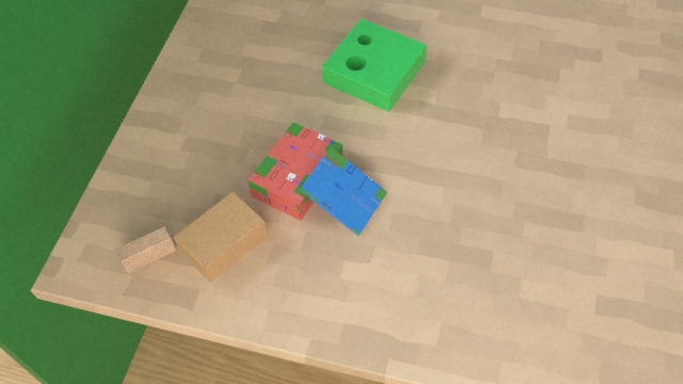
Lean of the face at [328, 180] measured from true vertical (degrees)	63
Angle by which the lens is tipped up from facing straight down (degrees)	33
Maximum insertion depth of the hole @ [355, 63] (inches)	1.2
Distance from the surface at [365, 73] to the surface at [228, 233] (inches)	13.6
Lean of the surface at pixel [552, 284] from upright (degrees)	90
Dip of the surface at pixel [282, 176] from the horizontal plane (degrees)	0
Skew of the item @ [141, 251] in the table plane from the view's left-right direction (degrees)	30
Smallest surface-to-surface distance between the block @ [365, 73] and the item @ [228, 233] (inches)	10.5
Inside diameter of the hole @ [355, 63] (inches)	1.3
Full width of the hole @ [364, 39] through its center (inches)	0.9
